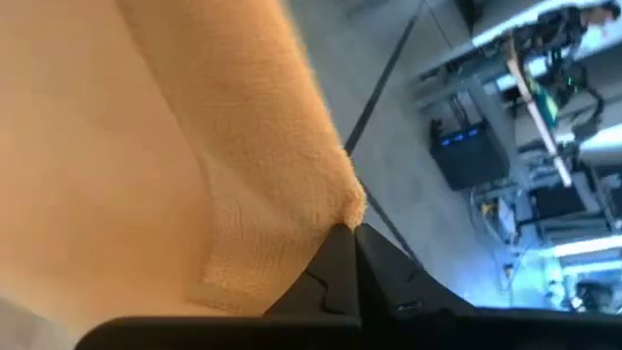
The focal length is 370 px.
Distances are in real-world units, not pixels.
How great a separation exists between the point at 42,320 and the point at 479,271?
11.204 feet

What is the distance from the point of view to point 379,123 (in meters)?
2.62

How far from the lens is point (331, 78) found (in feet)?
7.58

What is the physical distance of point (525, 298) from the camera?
148.06 inches

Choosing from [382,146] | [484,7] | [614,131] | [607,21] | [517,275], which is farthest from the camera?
[484,7]

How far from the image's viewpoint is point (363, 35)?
2874 mm

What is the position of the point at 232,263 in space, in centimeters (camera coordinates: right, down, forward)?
(-3.1, 3.4, 14.6)

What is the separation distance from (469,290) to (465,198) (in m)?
0.90

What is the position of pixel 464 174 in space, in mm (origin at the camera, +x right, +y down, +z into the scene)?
(1288, -5, 3120)

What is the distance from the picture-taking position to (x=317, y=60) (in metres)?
2.26

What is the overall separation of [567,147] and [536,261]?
176.6 cm

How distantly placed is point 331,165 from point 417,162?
113.33 inches

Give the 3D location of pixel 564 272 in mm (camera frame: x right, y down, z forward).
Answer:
(3001, 1150, 4376)

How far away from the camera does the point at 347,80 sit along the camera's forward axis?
2.46 m

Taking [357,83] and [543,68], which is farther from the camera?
[543,68]

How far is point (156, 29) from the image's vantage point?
0.456 ft

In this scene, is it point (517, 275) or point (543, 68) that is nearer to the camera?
point (543, 68)

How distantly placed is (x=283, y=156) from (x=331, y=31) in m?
2.56

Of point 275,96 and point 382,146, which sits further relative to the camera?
point 382,146

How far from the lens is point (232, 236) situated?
146 millimetres

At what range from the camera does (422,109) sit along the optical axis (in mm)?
3302

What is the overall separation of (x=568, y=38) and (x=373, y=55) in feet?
5.05

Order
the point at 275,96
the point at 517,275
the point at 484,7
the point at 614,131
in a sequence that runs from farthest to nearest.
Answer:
1. the point at 484,7
2. the point at 517,275
3. the point at 614,131
4. the point at 275,96
